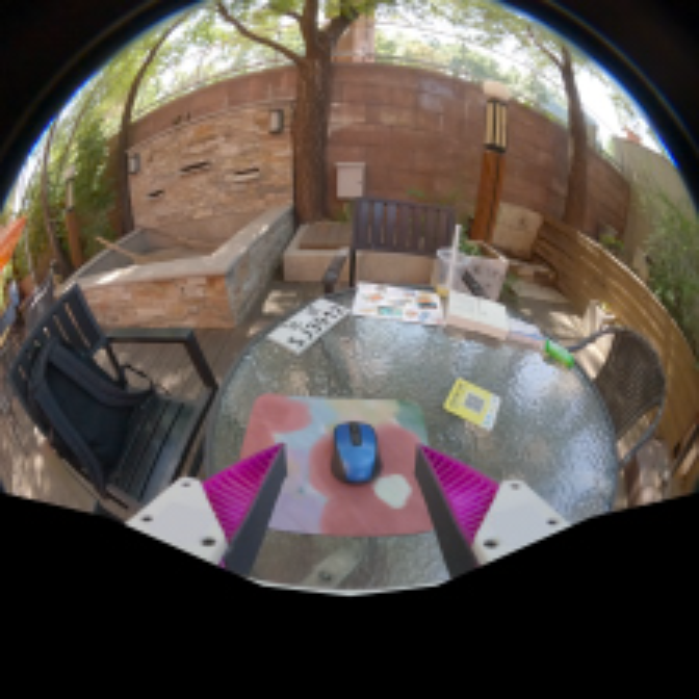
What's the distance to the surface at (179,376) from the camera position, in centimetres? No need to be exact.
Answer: 138
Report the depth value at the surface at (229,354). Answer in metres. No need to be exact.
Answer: 1.54
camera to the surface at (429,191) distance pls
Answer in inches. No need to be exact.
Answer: 114
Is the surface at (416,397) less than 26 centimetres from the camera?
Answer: no
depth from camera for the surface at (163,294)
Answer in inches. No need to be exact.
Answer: 61
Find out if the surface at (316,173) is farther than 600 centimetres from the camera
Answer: no
